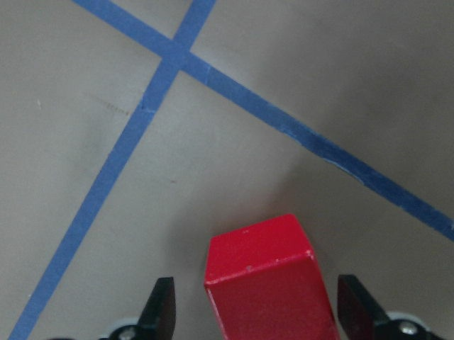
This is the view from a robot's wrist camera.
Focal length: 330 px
**Question:** Which way, up or down in the wrist camera picture, should the jaws move so they point straight at the red block?
[1] up [2] down
**Answer:** [1]

